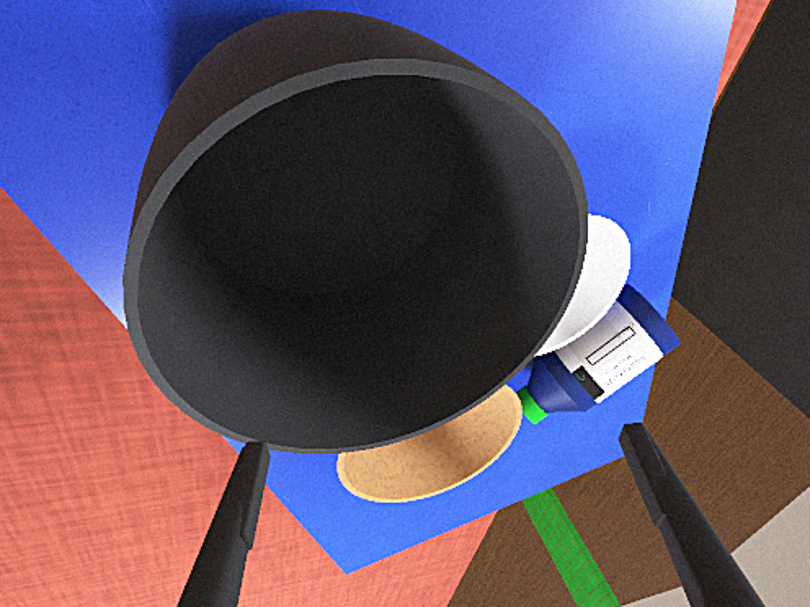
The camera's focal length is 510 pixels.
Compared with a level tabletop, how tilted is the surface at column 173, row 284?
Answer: About 86°
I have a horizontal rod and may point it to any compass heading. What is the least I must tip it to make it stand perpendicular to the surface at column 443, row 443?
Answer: About 34°
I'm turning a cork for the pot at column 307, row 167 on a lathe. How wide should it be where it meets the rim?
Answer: About 15.7 centimeters
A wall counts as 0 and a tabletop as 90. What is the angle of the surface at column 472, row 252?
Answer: About 6°
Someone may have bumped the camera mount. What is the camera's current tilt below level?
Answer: About 48°
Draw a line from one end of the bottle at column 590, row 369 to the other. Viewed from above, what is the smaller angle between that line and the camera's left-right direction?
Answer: About 39°
